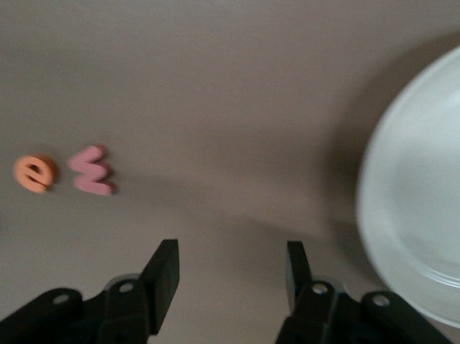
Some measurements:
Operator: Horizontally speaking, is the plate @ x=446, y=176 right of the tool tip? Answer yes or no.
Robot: yes
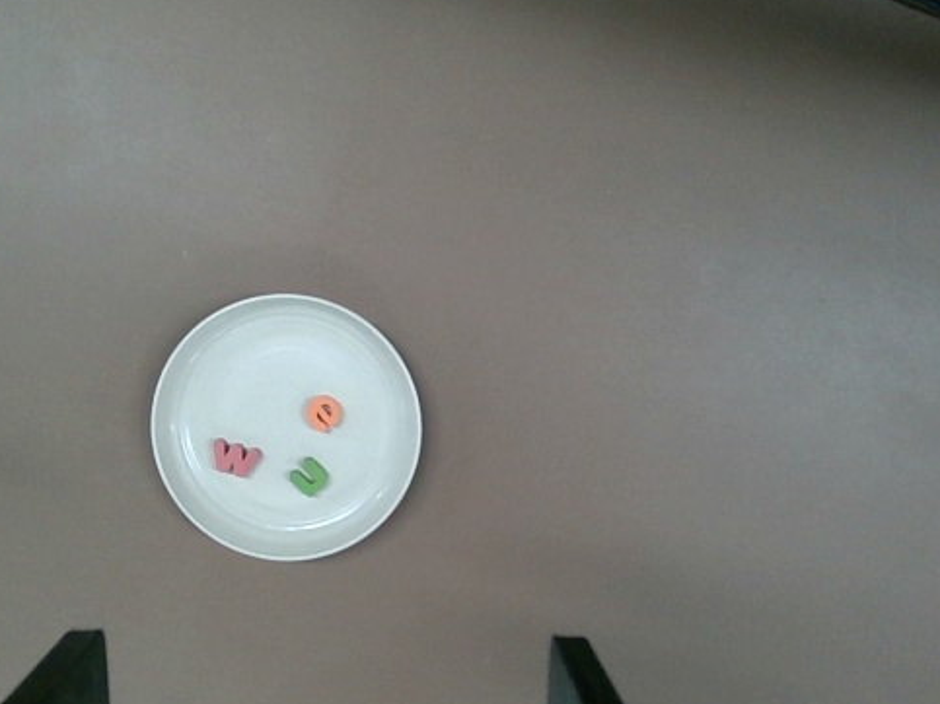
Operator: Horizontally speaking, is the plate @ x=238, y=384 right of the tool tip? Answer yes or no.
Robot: no
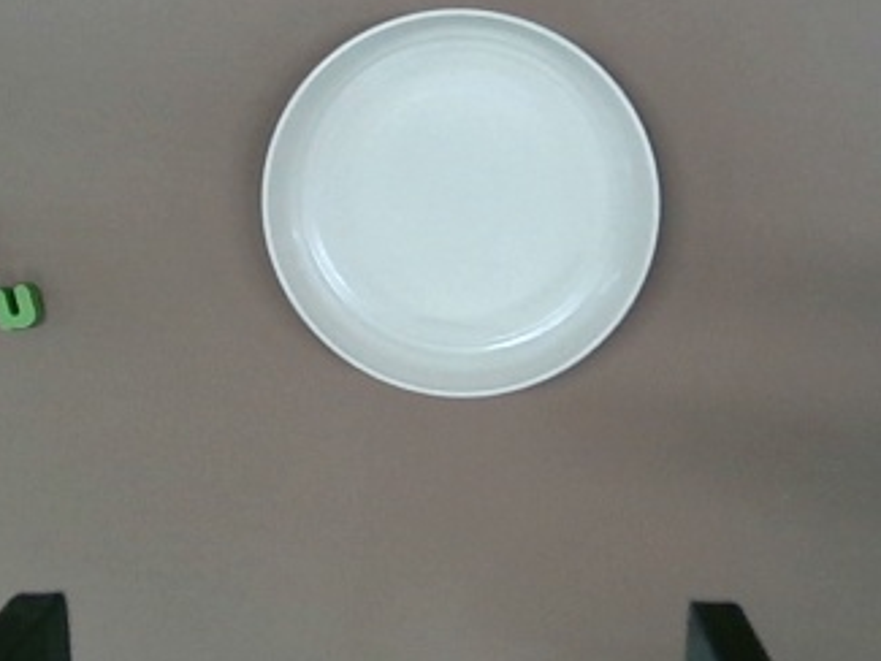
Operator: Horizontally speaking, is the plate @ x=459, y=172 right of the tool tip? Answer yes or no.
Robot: yes
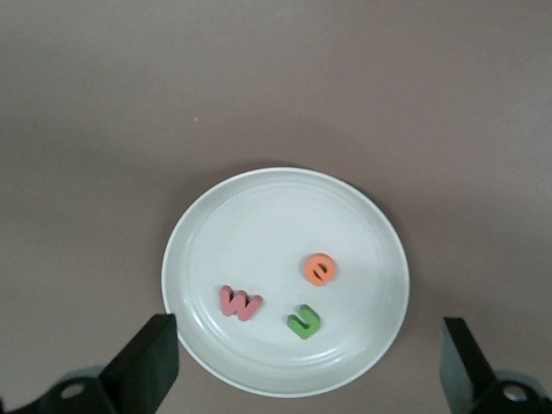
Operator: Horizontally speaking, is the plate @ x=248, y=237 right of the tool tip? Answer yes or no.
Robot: no
